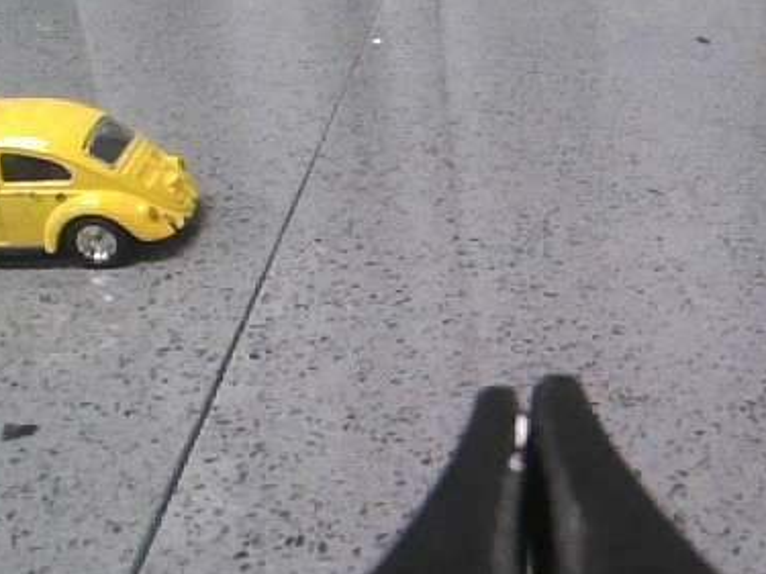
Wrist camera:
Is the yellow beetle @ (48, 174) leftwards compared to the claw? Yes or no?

Yes

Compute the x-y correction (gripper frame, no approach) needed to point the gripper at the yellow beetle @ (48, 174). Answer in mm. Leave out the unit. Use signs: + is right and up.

(-140, -29)

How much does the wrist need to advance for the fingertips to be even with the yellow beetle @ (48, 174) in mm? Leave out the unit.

175

